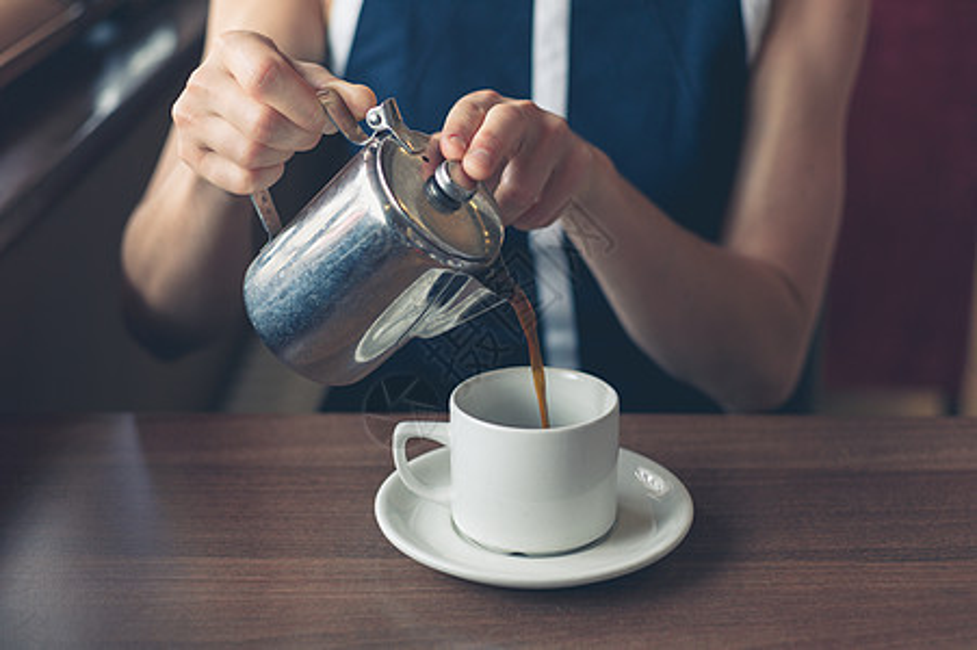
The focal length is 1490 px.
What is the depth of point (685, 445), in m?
0.864
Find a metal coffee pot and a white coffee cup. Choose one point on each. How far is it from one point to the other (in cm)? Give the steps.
Metal coffee pot: at (373, 254), depth ≈ 67.9 cm
White coffee cup: at (525, 460), depth ≈ 69.7 cm
Offset across the image ≈ 11.8 cm
Depth offset = 69.7 - 67.9 = 1.8 cm
Straight-line distance = sqrt(offset across the image^2 + depth offset^2) = sqrt(11.8^2 + 1.8^2) = 11.9 cm
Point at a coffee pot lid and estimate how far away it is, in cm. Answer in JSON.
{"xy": [440, 206], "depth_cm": 68.4}
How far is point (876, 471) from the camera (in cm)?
83.1
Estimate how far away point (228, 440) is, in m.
0.872
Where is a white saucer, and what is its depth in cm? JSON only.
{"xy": [592, 564], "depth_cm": 70.3}
